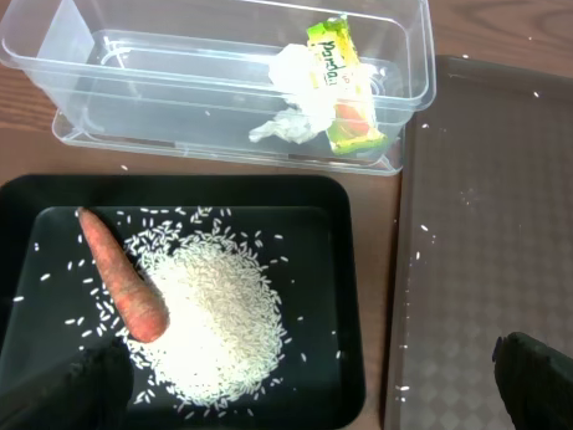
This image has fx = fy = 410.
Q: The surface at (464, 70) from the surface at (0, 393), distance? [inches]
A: Around 19.9 inches, point to point.
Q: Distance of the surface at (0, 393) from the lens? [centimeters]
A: 29.4 centimeters, roughly.
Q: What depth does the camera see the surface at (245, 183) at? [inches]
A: I'd say 13.2 inches.
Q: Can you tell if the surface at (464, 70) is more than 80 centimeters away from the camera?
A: Nope
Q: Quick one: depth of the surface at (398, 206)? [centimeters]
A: Roughly 36.5 centimeters.
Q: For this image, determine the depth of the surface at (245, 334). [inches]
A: Close to 12.3 inches.
